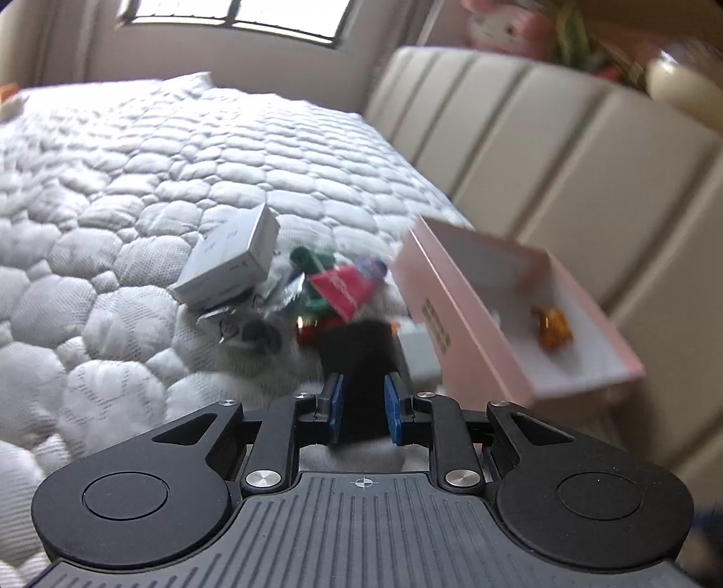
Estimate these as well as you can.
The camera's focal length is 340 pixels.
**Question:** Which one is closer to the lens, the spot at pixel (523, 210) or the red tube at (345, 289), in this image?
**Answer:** The red tube at (345, 289).

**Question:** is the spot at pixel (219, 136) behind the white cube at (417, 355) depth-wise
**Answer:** Yes.

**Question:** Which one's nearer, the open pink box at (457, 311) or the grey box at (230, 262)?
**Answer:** The grey box.

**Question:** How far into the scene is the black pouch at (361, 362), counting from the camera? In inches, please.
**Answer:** 7.4 inches.

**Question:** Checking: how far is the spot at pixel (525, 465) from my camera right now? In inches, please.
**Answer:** 2.4 inches.

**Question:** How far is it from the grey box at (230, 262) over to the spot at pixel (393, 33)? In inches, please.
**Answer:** 78.1 inches.

